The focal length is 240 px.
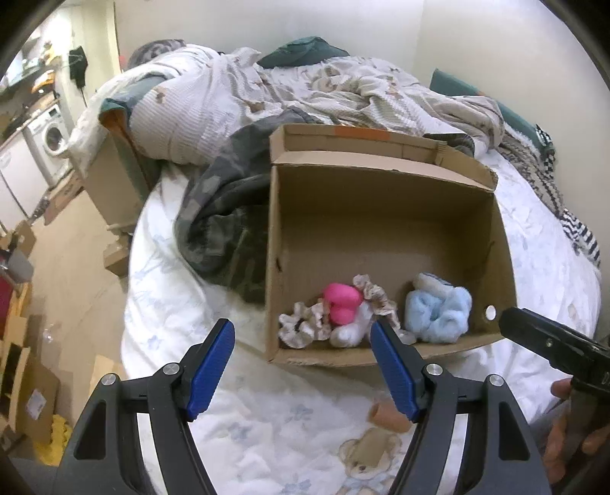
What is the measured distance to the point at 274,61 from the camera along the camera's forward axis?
3.247 ft

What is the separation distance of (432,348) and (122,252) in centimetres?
101.6

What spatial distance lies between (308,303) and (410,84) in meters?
1.38

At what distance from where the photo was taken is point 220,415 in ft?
0.66

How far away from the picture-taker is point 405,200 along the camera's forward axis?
272mm

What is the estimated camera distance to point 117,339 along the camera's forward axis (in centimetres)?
66.7

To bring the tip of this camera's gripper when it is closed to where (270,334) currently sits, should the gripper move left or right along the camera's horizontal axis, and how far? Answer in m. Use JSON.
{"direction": "left", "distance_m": 0.026}

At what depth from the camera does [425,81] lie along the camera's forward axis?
111.2cm

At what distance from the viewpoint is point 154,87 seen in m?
0.32

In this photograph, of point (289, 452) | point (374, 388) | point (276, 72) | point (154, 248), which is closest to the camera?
point (289, 452)

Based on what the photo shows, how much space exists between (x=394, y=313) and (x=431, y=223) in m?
0.18

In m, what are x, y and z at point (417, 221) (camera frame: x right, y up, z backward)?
(0.173, 0.057, -0.321)

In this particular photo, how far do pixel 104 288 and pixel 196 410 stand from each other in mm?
1124

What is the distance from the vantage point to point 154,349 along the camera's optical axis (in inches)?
9.28

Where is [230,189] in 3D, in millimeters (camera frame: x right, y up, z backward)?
(-102, 98, -311)

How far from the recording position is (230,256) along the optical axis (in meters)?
0.28

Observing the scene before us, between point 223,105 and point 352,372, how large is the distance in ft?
1.75

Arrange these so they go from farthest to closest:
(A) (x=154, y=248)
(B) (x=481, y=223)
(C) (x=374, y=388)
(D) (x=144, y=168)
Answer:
(D) (x=144, y=168), (A) (x=154, y=248), (B) (x=481, y=223), (C) (x=374, y=388)

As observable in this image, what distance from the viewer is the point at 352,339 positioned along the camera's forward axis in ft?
0.81

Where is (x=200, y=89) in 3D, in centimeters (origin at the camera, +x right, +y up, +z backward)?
(-22.2, 37.1, -37.8)

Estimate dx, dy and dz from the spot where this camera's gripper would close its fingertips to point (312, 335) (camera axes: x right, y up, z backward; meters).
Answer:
(0.011, -0.047, -0.112)

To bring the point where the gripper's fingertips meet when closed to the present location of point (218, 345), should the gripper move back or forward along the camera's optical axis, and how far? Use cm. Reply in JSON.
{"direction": "back", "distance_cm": 3.7}

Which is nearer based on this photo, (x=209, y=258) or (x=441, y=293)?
(x=441, y=293)

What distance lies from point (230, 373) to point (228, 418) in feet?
0.17

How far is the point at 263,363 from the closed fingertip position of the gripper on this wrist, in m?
0.14

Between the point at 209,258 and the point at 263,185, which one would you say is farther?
the point at 263,185

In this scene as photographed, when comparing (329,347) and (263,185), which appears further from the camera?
(263,185)
